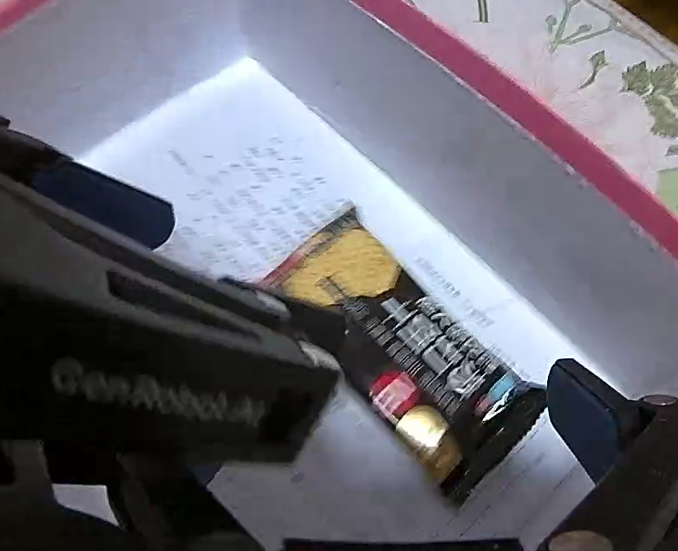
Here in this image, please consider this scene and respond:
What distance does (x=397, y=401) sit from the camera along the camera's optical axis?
0.238 metres

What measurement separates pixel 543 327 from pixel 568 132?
10.5 centimetres

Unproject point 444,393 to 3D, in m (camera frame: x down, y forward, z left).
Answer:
(0.048, 0.239, -0.042)

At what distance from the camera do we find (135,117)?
1.021ft

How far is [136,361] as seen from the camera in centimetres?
7.0

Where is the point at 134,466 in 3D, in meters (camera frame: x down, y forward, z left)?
(0.027, 0.080, 0.029)

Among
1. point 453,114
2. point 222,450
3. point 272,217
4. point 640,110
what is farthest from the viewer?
point 640,110

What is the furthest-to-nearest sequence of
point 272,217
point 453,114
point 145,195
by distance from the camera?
point 272,217
point 453,114
point 145,195

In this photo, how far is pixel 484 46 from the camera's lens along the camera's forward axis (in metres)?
0.344

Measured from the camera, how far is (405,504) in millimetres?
228

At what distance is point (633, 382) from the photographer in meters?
0.231

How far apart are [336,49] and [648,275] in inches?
6.46

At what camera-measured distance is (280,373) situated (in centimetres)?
8.9

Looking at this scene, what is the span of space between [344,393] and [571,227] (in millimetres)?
114

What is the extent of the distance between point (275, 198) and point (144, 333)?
22.9 centimetres

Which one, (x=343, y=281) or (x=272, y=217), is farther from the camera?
(x=272, y=217)

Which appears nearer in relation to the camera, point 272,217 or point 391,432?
point 391,432

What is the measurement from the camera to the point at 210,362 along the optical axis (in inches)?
3.08

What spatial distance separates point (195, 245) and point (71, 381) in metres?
0.223

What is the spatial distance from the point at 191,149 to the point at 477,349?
0.581ft

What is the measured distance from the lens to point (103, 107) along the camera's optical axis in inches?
11.46

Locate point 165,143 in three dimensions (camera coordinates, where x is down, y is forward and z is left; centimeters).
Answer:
(-6.9, 31.0, 9.4)

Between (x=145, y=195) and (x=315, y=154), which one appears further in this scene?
(x=315, y=154)
